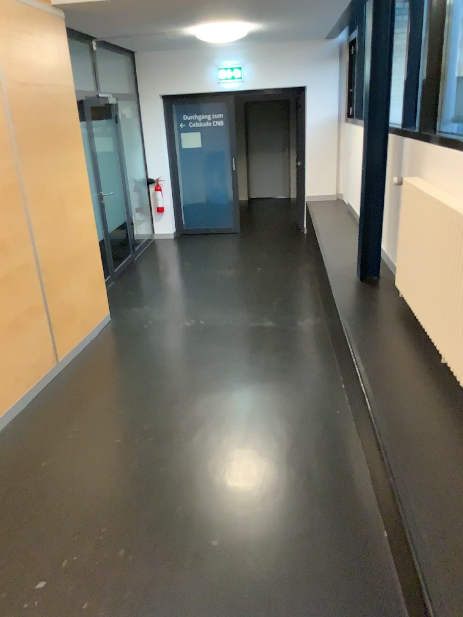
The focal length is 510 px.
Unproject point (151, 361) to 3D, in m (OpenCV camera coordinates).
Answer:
(-0.59, 0.45, 3.84)

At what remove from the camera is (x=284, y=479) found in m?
2.39

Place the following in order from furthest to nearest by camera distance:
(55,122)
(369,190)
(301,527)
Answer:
(369,190)
(55,122)
(301,527)

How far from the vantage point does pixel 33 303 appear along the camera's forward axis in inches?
132

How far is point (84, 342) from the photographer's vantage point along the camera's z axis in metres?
4.21

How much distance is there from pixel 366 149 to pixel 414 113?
0.67 metres

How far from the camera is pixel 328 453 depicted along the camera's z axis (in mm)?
2580

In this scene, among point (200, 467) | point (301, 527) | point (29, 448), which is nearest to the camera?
point (301, 527)

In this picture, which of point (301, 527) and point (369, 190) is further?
point (369, 190)

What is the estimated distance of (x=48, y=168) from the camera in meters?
3.66

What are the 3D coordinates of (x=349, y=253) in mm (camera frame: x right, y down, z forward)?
(1152, -471, 4941)

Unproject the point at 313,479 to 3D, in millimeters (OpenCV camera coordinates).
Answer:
(386, 827, 2375)

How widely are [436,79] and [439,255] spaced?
4.67ft

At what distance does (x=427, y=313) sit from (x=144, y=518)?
5.89 feet

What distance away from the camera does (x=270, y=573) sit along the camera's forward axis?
1854mm

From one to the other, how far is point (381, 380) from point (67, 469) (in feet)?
5.34

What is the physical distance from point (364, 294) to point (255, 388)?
3.63 ft

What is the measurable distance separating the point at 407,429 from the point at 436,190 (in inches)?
53.8

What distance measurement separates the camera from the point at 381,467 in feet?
6.61

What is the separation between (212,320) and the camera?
4.66m

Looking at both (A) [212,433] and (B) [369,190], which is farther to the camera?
(B) [369,190]

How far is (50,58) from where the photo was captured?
12.1 feet

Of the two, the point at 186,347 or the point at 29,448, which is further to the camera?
the point at 186,347
